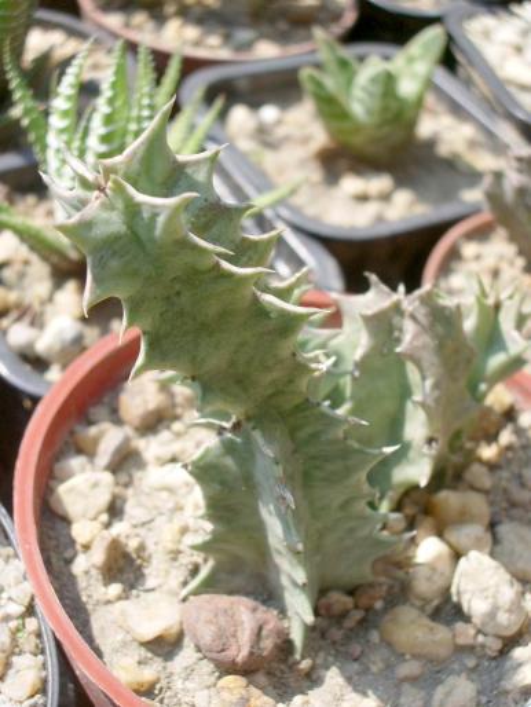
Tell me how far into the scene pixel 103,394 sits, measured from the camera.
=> 32.8 centimetres
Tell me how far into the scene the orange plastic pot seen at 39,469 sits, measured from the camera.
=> 30.9 centimetres
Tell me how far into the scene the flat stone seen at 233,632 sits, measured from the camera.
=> 28.8 centimetres
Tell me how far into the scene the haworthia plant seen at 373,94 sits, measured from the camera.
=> 39.4 centimetres
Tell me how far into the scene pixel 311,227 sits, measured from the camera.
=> 37.3 centimetres
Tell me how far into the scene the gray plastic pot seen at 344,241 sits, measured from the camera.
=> 37.4 centimetres
